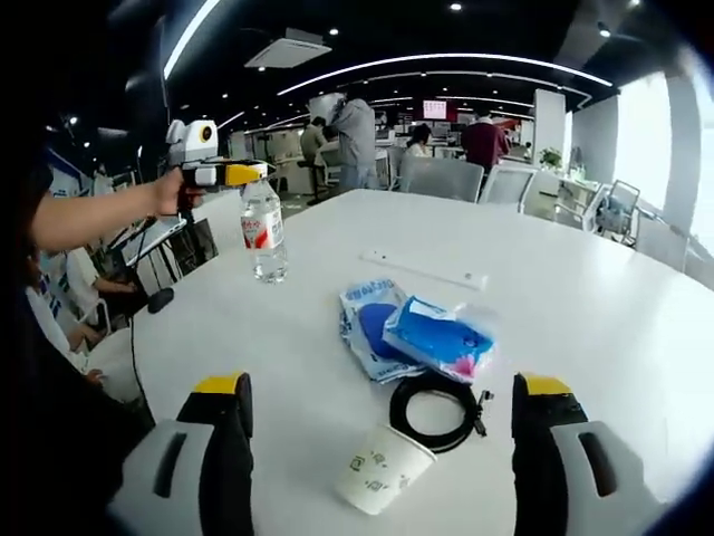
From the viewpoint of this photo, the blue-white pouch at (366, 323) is 37.4 centimeters away.
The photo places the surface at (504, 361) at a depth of 30.4 centimeters.
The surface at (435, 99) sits 271.3 centimeters from the camera.
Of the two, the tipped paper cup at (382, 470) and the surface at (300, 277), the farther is the surface at (300, 277).
